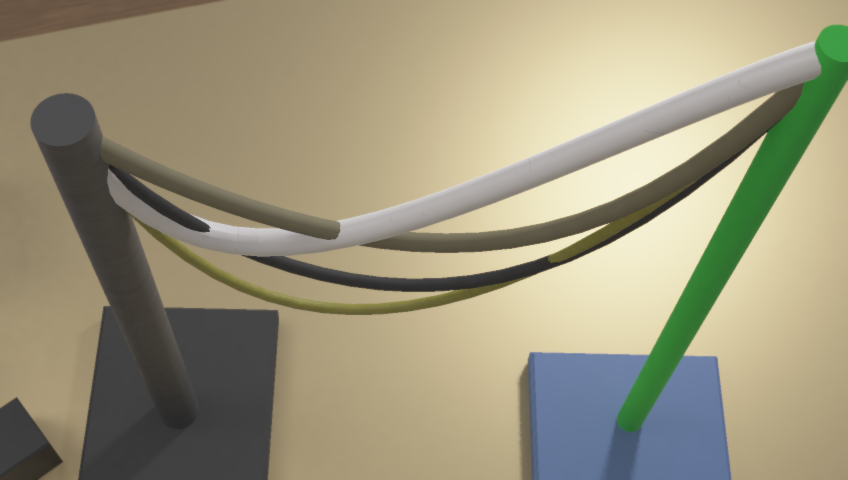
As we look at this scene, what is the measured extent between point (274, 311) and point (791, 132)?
341mm

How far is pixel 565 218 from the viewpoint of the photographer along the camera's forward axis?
1.445 ft

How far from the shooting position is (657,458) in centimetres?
61.6

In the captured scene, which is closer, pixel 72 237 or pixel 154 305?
pixel 154 305

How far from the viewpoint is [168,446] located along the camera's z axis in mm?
609

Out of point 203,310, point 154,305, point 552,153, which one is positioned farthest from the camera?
point 203,310

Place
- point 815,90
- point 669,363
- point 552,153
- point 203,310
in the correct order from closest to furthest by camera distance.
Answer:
point 815,90 → point 552,153 → point 669,363 → point 203,310

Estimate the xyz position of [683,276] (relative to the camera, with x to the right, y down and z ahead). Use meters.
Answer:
(0.147, 0.021, 0.683)

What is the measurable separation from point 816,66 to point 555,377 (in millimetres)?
315

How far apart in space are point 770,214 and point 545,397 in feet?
0.609

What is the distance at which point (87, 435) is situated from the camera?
610 mm

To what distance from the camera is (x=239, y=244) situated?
450 millimetres

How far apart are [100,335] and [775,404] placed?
362mm

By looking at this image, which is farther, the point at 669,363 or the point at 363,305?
the point at 669,363

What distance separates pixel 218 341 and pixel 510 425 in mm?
161

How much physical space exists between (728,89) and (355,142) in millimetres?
379

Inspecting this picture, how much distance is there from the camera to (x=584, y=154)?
392 mm

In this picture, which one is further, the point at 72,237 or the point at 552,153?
the point at 72,237

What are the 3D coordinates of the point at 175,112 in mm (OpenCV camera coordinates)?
(-149, -76, 721)

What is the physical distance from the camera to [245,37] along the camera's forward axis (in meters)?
0.749

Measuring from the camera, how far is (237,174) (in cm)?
70.3

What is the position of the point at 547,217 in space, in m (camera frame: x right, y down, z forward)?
(0.071, -0.013, 0.698)

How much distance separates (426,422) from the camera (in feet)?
2.087
